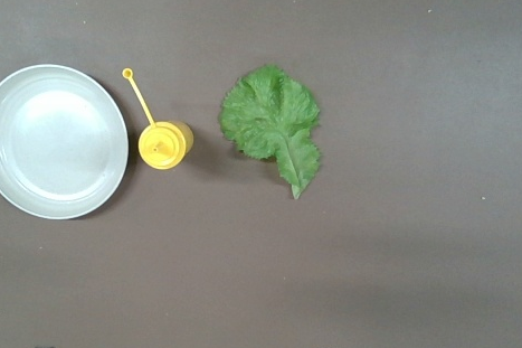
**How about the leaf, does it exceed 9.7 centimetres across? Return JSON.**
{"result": true}

